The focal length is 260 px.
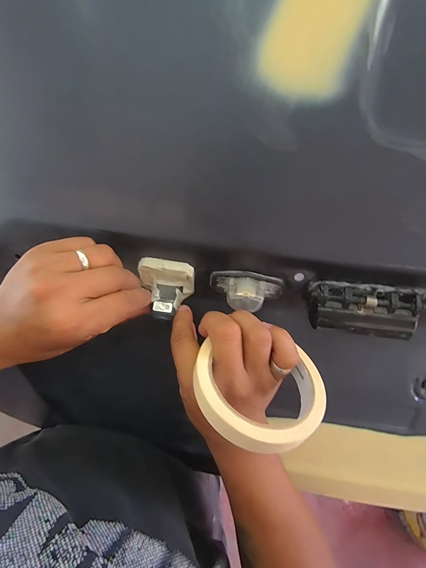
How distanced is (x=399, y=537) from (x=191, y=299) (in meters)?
1.485

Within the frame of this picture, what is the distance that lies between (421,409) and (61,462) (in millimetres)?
399

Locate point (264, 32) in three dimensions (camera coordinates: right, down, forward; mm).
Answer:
(31, -155, 166)

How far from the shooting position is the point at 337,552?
1064 millimetres

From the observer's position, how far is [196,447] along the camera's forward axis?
0.352 m

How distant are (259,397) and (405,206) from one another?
329mm

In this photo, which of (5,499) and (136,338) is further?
(136,338)

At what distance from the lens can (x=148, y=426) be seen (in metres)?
0.375

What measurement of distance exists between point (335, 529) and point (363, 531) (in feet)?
0.354

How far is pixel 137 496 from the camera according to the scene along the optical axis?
0.255 meters

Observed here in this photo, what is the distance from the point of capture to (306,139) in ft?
0.612

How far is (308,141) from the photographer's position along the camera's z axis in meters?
0.188

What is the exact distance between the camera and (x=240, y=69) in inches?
6.99

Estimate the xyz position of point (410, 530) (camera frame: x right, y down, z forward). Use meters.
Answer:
(0.770, 0.961, 1.049)

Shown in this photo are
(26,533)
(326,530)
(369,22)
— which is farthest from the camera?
(326,530)

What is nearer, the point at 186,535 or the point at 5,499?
the point at 5,499

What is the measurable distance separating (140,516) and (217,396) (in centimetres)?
16.1

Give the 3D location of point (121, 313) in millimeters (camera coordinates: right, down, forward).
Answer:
(-72, 23, 204)

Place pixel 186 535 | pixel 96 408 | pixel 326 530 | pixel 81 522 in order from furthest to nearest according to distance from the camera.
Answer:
pixel 326 530
pixel 96 408
pixel 186 535
pixel 81 522

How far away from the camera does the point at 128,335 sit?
0.402 metres

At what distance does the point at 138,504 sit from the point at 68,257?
0.780 ft

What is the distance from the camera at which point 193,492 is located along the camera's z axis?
0.347 meters

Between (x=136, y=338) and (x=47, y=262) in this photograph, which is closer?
(x=47, y=262)
